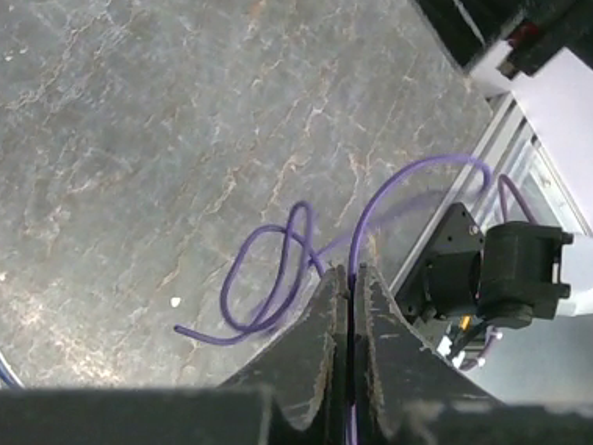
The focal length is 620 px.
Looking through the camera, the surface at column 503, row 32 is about 264 millimeters away.
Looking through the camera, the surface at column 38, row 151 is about 409 millimeters away.
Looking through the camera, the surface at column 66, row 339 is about 404 millimeters away.
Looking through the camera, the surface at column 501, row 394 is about 72 millimeters away.
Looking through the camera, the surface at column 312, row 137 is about 554 millimeters away.
